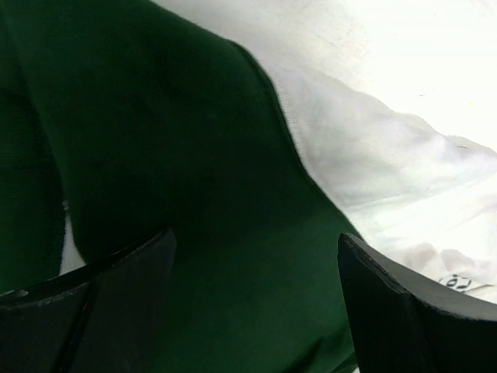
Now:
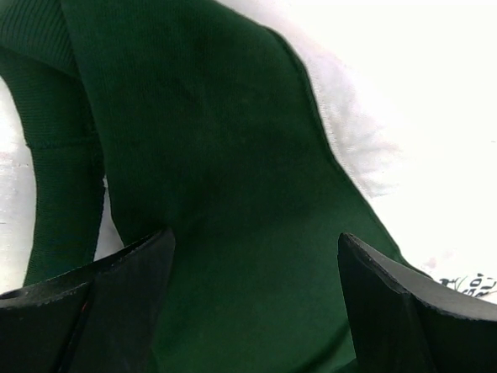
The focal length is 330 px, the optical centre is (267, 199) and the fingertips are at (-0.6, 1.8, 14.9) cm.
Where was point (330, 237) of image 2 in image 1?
[306, 249]
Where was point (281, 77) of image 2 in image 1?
[247, 93]
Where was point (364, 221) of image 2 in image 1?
[340, 229]
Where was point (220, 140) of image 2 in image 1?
[187, 157]
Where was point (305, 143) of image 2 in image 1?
[276, 159]
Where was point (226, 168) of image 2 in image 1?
[197, 186]
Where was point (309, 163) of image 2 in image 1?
[280, 179]
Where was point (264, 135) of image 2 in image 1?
[233, 152]
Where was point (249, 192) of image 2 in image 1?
[221, 209]
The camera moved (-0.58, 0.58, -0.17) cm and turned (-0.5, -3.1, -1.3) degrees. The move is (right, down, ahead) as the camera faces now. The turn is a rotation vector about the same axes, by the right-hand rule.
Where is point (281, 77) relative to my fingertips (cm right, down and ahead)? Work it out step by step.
In image 1: (247, 93)
Lens distortion: small
Corrected for the turn = (247, 93) rotated by (0.5, 3.1, 1.3) degrees = (267, 90)
Parallax in x = 267 - 281 = -14 px
Pixels from centre = 267 - 267 = 0 px
Depth = (focal length * move right - pixels from centre * move ahead) / parallax = (330 * (-0.58) - 0 * (-0.17)) / (-14) = (-191.4 - 0) / (-14) = -191.4 / (-14) = 13.7 cm
Right of the camera = (x - centre x) * depth / focal length = (281 - 267) * 13.7 / 330 = 0.6 cm
Down from the camera = (y - centre y) * depth / focal length = (77 - 199) * 13.7 / 330 = -5.1 cm
Offset = (right, down, depth) - fingertips = (0.6, -5.1, 13.7) - (-0.6, 1.8, 14.9) = (1.2, -6.9, -1.2) cm
Between the fingers? no
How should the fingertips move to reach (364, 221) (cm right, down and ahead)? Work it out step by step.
In image 1: (340, 229)
Lens distortion: small
Corrected for the turn = (340, 229) rotated by (0.5, 3.1, 1.3) degrees = (358, 228)
Parallax in y = 228 - 221 = 7 px, too small to triangulate
Depth by eye ~ 20.6 cm
Right of the camera = (x - centre x) * depth / focal length = (364 - 267) * 20.6 / 330 = 6.1 cm
Down from the camera = (y - centre y) * depth / focal length = (221 - 199) * 20.6 / 330 = 1.4 cm
Offset = (right, down, depth) - fingertips = (6.1, 1.4, 20.6) - (-0.6, 1.8, 14.9) = (6.7, -0.4, 5.7) cm
Between the fingers? no
